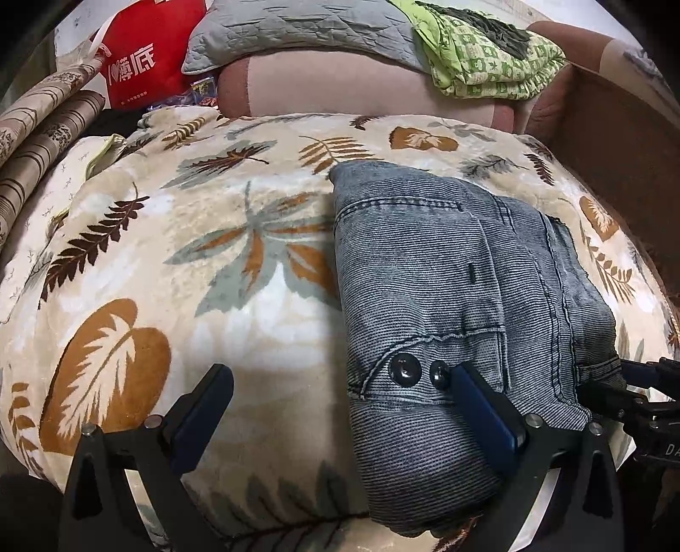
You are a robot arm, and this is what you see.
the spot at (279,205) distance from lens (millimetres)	223
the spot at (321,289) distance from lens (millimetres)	168
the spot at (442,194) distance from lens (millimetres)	155
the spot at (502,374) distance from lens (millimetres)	98
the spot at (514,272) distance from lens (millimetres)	118
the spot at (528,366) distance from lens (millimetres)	99
